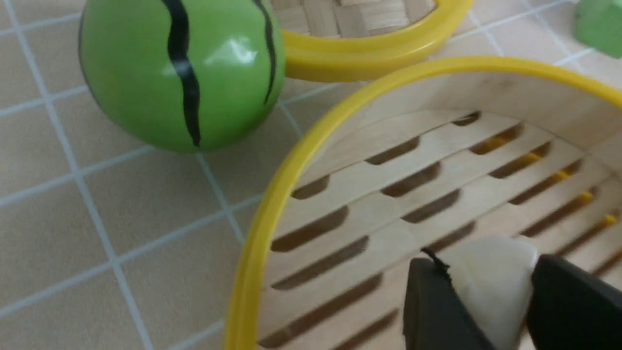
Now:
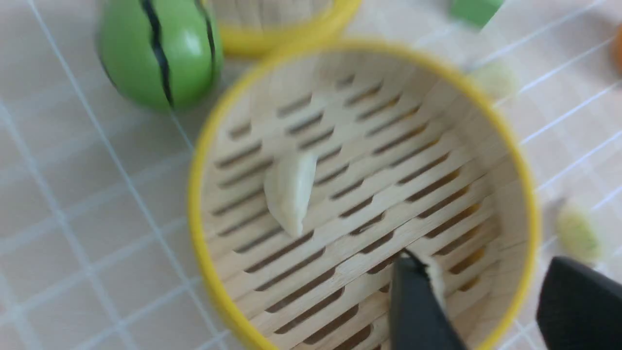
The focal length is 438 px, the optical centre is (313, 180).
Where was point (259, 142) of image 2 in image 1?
[336, 210]
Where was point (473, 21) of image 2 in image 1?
[614, 39]
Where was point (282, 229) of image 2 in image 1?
out of view
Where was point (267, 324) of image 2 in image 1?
out of view
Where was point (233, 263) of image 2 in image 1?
out of view
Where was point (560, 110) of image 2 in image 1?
out of view
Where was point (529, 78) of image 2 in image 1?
out of view
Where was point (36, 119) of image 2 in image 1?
out of view
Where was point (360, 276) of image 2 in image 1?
out of view
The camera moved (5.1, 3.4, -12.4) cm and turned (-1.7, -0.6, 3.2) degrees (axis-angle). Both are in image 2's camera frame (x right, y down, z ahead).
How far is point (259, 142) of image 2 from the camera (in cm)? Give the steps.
Match in image 1: (336, 210)
Lens distortion: small
Without the rotation = (336, 210) rotated by (1.7, 0.6, -3.2) degrees = (342, 196)
Parallax in x = 342 − 259 = 83 px
Pixels from centre = 342 − 313 = 29 px
Depth = (focal length × move right − pixels from centre × move ahead) / parallax = (438 × 5.1 − 29 × (-12.4)) / 83 = (2233.8 − (-359.6)) / 83 = 2593.4 / 83 = 31.2 cm
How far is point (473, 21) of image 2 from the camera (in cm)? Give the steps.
Match in image 1: (614, 39)
Lens distortion: small
Without the rotation = (614, 39) rotated by (1.7, 0.6, -3.2) degrees = (615, 6)
Parallax in x = 615 − 473 = 142 px
Pixels from centre = 615 − 313 = 302 px
Depth = (focal length × move right − pixels from centre × move ahead) / parallax = (438 × 5.1 − 302 × (-12.4)) / 142 = (2233.8 − (-3744.8)) / 142 = 5978.6 / 142 = 42.1 cm
